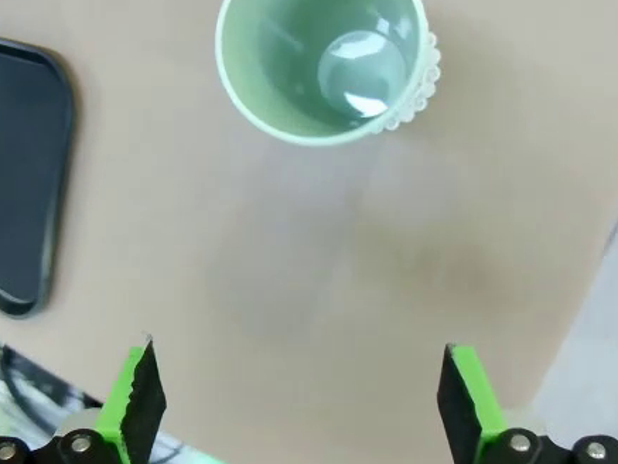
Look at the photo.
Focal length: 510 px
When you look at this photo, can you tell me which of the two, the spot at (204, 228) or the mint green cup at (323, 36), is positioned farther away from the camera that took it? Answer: spot at (204, 228)
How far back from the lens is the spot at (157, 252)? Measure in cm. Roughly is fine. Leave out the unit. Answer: 41
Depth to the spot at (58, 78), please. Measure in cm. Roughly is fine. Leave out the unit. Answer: 40
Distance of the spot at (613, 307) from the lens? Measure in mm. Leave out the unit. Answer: 1183
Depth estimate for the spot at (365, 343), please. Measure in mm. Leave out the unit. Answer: 390
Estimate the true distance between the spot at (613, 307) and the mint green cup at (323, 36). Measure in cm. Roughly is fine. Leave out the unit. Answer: 121
